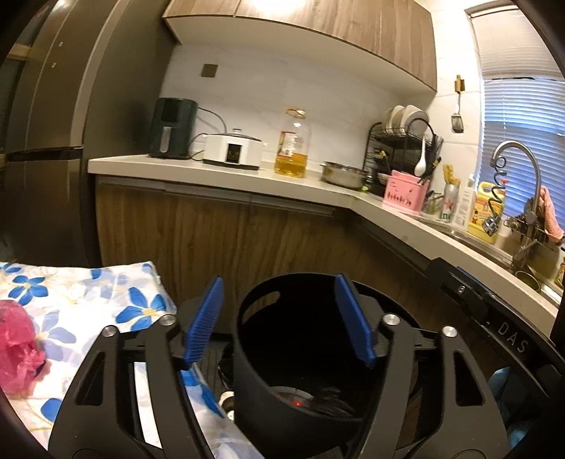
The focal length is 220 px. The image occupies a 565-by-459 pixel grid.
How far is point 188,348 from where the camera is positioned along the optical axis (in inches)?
2.49

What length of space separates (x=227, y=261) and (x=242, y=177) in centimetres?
29.8

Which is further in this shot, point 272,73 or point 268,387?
point 272,73

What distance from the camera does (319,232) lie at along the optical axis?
760mm

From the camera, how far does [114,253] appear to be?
0.667m

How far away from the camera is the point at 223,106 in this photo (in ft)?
3.426

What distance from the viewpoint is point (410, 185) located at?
646 millimetres

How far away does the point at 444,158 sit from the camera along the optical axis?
2.774 ft

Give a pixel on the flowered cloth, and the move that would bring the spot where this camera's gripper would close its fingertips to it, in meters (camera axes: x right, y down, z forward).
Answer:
(106, 300), offset (-0.266, 0.081, 0.103)

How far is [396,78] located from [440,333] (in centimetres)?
137.6

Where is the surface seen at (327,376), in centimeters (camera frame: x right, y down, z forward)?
(9.1, 29.4, 33.6)

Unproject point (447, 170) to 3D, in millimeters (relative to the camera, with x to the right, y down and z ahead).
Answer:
(758, -249, 731)

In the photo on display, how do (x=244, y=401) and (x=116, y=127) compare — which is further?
(x=116, y=127)

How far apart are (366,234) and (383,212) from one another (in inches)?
5.12

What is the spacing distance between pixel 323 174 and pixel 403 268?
30.19 inches

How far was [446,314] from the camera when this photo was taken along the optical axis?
0.291 m

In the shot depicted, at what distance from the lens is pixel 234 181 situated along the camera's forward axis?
0.651 meters

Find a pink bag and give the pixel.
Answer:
[18,353]

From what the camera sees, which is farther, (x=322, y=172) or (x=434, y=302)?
(x=322, y=172)
